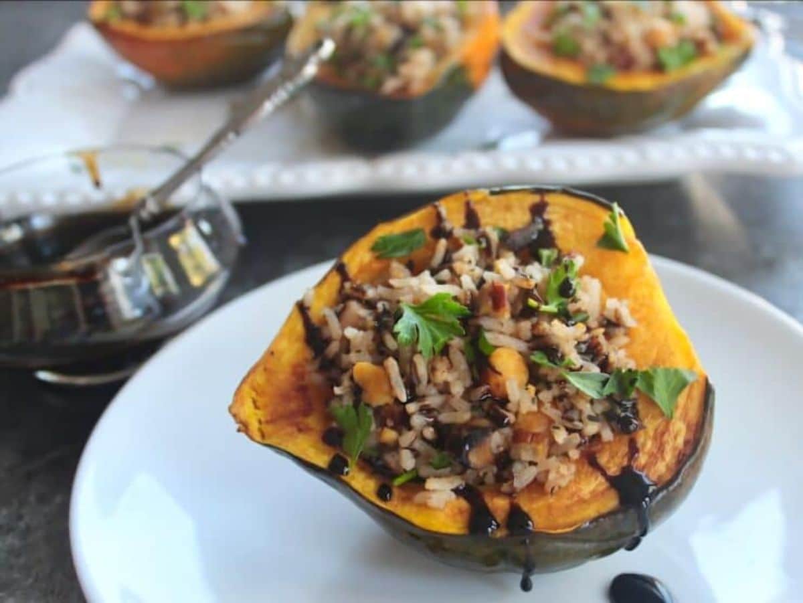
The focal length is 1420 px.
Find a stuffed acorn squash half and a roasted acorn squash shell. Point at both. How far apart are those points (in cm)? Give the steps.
Stuffed acorn squash half: at (490, 384), depth ≈ 35.6 cm
Roasted acorn squash shell: at (559, 515), depth ≈ 35.0 cm
Difference across the image ≈ 3.6 cm
Depth difference = 35.6 - 35.0 = 0.6 cm
Distance = √(difference across the image² + depth difference²) = √(3.6² + 0.6²) = 3.6 cm
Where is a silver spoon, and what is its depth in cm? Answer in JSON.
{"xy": [217, 144], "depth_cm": 50.8}
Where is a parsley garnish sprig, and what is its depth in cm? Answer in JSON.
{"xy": [635, 380], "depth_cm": 36.0}
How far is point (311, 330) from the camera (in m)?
0.388
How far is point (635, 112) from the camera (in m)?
0.571
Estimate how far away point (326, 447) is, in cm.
36.5
